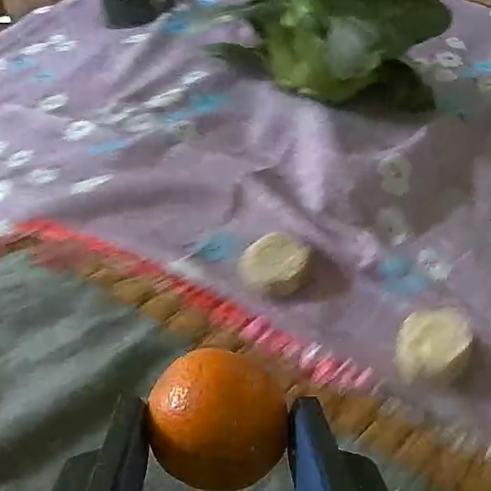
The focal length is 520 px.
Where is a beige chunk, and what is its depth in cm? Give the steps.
Position in the image: (271, 266)
Opposite edges: (242, 253), (305, 273)
Size in the image = √((305 − 242)² + (273 − 253)²) = 66 px
Actual size ≈ 2.8 cm
Depth = focal length × actual size / size in the image = 520 × 2.8 / 66 = 22.1 cm
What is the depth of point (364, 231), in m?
0.224
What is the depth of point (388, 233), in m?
0.231
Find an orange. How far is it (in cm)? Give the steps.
Position in the image: (215, 406)
Opposite edges: (217, 348), (217, 490)
Size in the image = 490 − 348 = 142 px
Actual size ≈ 3.2 cm
Depth = focal length × actual size / size in the image = 520 × 3.2 / 142 = 11.7 cm
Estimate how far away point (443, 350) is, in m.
0.174
